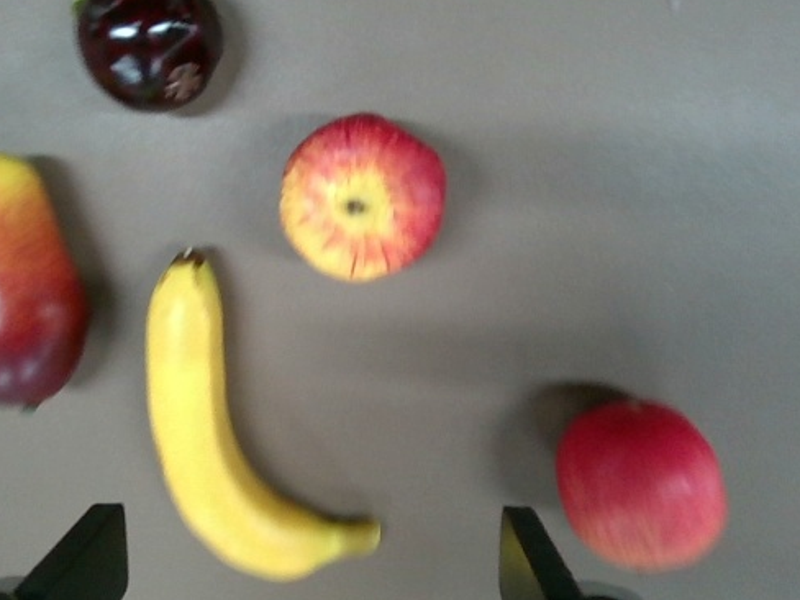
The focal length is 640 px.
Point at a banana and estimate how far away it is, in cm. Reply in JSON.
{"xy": [254, 530], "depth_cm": 33.2}
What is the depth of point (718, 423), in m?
0.341
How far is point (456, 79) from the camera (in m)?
0.301
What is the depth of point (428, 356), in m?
0.337
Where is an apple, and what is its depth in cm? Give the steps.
Pixel: (364, 187)
Endpoints: (292, 154), (429, 245)
Size in pixels = √((429 - 292)² + (245 - 154)²) = 164 px
Actual size ≈ 6.8 cm
Depth = focal length · actual size / size in pixels = 640 · 6.8 / 164 = 26.5 cm
